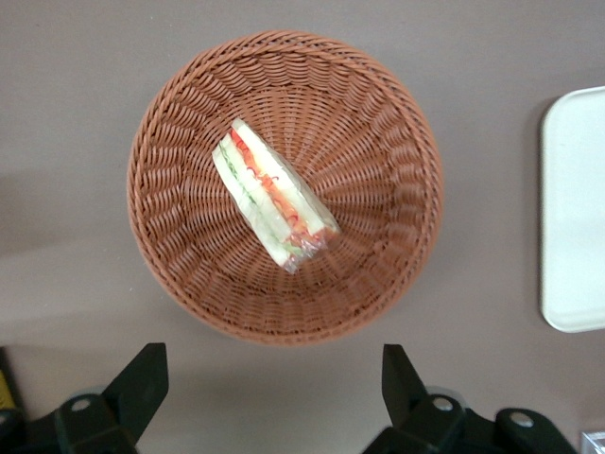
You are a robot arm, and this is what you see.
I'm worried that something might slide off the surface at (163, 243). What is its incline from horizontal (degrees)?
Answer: 59
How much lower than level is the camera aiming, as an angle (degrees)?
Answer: 77
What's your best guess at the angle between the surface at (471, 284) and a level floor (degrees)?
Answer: 0
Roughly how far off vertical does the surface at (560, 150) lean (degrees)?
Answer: 88
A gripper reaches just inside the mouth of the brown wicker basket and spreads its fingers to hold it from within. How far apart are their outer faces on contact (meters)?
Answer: 0.273
